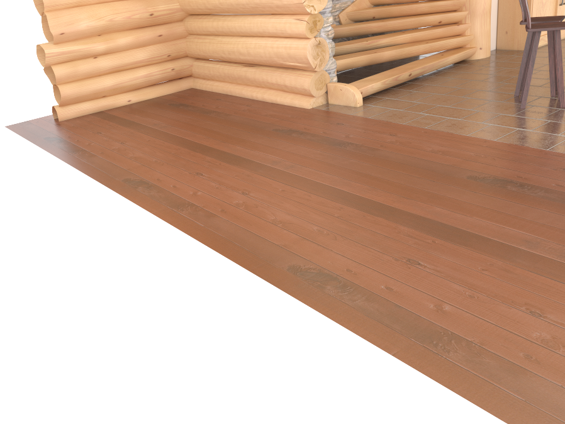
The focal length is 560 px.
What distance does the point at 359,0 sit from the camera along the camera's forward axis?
29.7 feet

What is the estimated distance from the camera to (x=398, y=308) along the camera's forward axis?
10.2ft

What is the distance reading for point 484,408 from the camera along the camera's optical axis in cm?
240

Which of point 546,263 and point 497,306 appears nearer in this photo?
point 497,306

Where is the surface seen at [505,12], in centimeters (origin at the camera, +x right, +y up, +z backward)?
(365, 327, -921)

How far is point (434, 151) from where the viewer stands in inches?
210

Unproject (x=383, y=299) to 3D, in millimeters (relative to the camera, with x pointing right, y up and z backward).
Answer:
(576, -501, -3207)

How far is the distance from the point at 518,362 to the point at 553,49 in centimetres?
496

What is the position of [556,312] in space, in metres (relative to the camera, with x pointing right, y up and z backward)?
(1.42, -0.52, -2.93)

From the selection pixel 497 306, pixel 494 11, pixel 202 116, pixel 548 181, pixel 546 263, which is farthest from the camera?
pixel 494 11

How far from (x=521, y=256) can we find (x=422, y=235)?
650mm

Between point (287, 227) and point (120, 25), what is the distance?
5818 mm

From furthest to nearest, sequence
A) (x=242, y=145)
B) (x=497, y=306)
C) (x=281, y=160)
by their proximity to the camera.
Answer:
(x=242, y=145) → (x=281, y=160) → (x=497, y=306)

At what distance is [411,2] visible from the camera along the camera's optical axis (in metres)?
9.09

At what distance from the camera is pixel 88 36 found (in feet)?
27.3

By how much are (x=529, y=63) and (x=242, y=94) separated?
4024mm

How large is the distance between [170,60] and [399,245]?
674 centimetres

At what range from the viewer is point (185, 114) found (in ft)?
25.8

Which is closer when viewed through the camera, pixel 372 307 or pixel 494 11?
pixel 372 307

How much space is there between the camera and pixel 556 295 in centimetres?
307

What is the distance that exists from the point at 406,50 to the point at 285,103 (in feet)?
6.72

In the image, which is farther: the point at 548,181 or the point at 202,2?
the point at 202,2

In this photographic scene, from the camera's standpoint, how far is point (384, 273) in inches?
136
